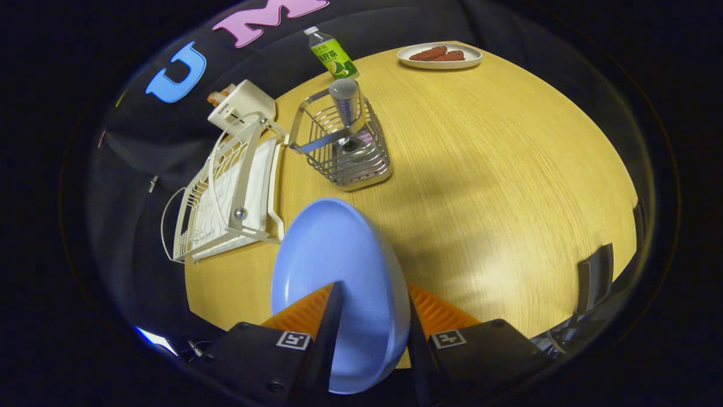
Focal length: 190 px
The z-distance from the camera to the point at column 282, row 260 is 0.197 metres.
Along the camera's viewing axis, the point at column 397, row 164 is 0.212 metres out.
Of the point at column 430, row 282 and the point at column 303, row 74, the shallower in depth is the point at column 430, row 282.
